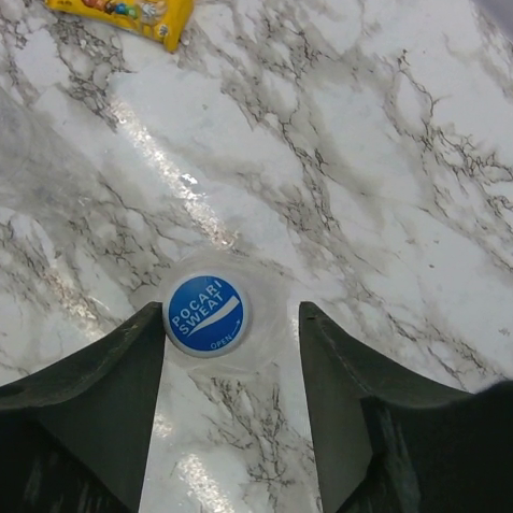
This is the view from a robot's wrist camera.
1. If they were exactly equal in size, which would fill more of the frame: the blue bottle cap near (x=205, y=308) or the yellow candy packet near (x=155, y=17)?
the blue bottle cap
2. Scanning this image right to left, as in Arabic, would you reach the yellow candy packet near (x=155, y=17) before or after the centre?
after
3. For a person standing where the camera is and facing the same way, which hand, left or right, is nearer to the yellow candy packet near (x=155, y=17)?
left
